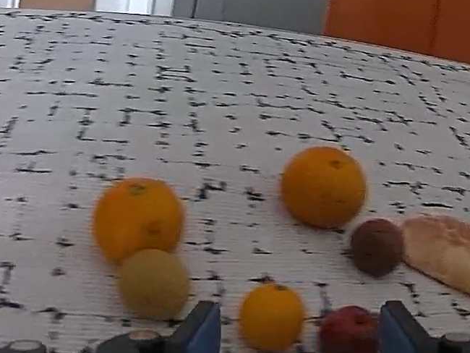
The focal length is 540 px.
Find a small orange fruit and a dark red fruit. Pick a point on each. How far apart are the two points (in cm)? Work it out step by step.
Small orange fruit: at (272, 317), depth ≈ 18.6 cm
Dark red fruit: at (375, 247), depth ≈ 23.8 cm
Offset across the image ≈ 4.7 cm
Depth offset = 23.8 - 18.6 = 5.2 cm
Total distance = sqrt(offset across the image^2 + depth offset^2) = sqrt(4.7^2 + 5.2^2) = 7.0 cm
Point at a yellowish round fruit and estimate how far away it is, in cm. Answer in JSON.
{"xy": [153, 282], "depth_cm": 18.4}
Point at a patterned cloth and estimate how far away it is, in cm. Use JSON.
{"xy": [19, 136], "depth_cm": 26.3}
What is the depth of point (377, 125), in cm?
37.7
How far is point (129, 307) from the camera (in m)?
0.187
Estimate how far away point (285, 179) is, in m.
0.259
